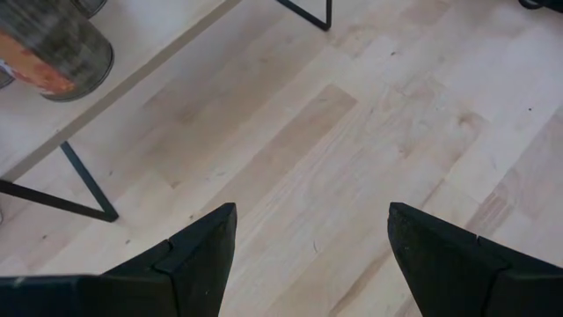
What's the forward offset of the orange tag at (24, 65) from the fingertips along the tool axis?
Estimated 4.8 in.

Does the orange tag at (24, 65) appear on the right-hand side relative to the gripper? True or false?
false

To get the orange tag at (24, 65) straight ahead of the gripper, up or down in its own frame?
Move the gripper up.

